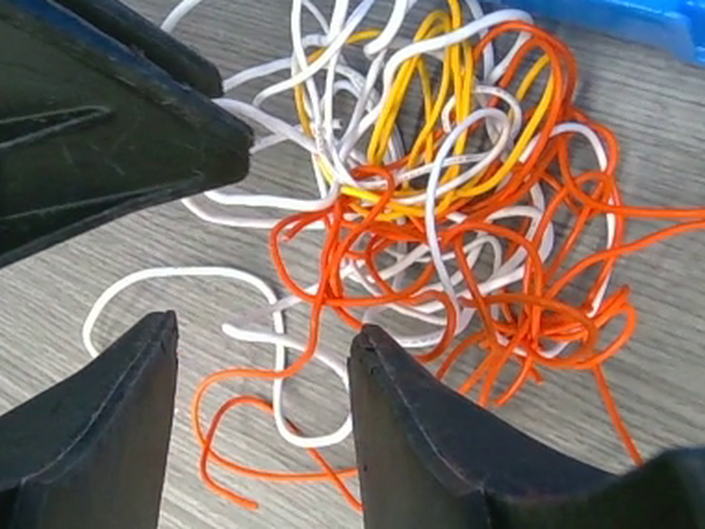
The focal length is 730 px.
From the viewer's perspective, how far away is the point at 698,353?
192mm

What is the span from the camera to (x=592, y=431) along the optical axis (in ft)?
0.661

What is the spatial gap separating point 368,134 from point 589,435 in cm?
10.1

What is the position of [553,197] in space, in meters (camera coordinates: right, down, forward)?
(0.052, -0.018, 0.197)

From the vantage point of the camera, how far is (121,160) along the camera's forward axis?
147 millimetres

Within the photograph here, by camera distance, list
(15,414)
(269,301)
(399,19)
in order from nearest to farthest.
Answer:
(15,414), (399,19), (269,301)

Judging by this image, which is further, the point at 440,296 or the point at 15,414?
the point at 440,296

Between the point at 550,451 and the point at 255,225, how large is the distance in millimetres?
160

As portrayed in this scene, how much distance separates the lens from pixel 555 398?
205 mm

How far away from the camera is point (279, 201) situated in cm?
22.5

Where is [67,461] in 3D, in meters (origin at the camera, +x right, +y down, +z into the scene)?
(-0.030, 0.021, 0.074)

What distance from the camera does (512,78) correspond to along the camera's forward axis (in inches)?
7.64

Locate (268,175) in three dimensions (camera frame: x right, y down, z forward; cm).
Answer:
(-2.8, -2.9, 23.4)

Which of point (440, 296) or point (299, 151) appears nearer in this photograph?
point (440, 296)

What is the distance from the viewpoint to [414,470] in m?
0.084

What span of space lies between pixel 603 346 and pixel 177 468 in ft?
0.482

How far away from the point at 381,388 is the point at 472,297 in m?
0.092

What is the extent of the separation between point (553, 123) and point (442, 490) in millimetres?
134

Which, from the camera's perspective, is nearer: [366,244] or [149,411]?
[149,411]

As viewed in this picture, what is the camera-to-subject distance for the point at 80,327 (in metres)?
0.266

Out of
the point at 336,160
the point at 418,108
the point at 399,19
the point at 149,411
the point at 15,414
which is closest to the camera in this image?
the point at 15,414

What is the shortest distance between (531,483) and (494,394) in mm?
141

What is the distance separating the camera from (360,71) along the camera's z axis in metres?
0.216
